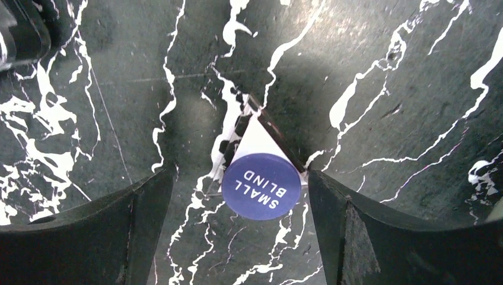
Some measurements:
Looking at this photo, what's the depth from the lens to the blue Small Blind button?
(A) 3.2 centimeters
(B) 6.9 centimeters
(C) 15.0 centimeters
(C)
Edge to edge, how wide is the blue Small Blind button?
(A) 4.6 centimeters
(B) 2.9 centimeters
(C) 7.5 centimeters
(A)
